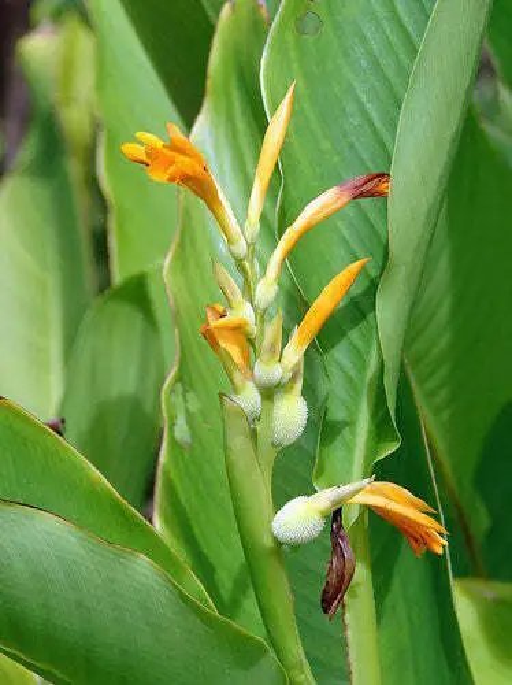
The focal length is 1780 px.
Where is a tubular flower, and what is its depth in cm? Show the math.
Pixel: (374, 497)
Edges: (278, 511), (444, 528)
Span in the image = sqrt((444 - 278)**2 + (528 - 511)**2) = 167 px
Real span ~ 5.8 cm
Distance from the camera = focal length * real span / span in the image = 1780 * 5.8 / 167 = 61.8 cm
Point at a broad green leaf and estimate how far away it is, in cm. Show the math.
Pixel: (118, 385)
Edges: (115, 487), (123, 281)
Span in the image = sqrt((123 - 115)**2 + (487 - 281)**2) = 206 px
Real span ~ 10.6 cm
Distance from the camera = focal length * real span / span in the image = 1780 * 10.6 / 206 = 91.6 cm
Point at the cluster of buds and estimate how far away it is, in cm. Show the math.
Pixel: (262, 318)
Edges: (171, 125), (344, 581)
Span in the image = sqrt((344 - 171)**2 + (581 - 125)**2) = 488 px
Real span ~ 17.0 cm
Distance from the camera = focal length * real span / span in the image = 1780 * 17.0 / 488 = 62.0 cm
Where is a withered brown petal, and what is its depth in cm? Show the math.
Pixel: (337, 567)
Edges: (331, 618), (340, 507)
Span in the image = sqrt((340 - 331)**2 + (618 - 507)**2) = 111 px
Real span ~ 3.8 cm
Distance from the camera = focal length * real span / span in the image = 1780 * 3.8 / 111 = 60.9 cm
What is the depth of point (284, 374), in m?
0.618
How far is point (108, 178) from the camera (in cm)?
102.6
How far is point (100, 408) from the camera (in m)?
0.917
